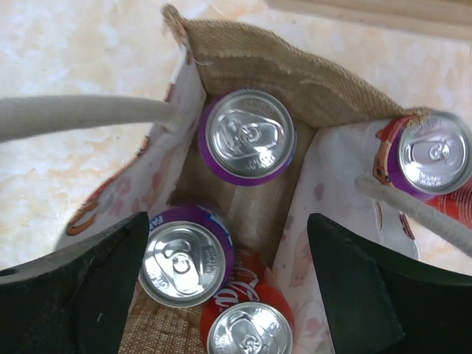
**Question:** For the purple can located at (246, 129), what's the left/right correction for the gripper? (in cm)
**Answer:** Right 1.1 cm

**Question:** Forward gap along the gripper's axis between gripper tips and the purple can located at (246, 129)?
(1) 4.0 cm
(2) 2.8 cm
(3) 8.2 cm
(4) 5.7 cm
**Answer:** 4

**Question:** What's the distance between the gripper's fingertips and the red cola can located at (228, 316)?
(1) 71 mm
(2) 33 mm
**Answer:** 1

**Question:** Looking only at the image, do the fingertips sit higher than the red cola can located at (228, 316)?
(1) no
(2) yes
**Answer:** 2

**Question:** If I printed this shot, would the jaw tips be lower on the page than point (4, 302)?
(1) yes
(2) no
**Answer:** 2

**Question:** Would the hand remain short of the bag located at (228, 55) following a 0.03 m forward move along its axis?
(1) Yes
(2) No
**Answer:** 1

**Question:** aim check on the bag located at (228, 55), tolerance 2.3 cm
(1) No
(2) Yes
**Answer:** 1

